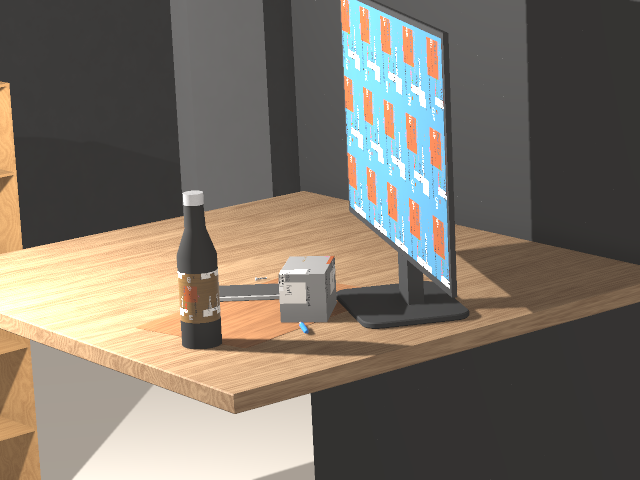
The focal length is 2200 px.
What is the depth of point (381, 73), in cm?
339.7
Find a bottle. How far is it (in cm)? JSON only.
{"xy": [198, 279], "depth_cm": 323.5}
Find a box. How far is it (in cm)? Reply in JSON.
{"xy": [307, 289], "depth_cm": 336.4}
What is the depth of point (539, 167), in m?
3.779
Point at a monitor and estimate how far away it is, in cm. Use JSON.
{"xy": [400, 161], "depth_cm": 333.5}
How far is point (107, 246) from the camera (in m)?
3.942
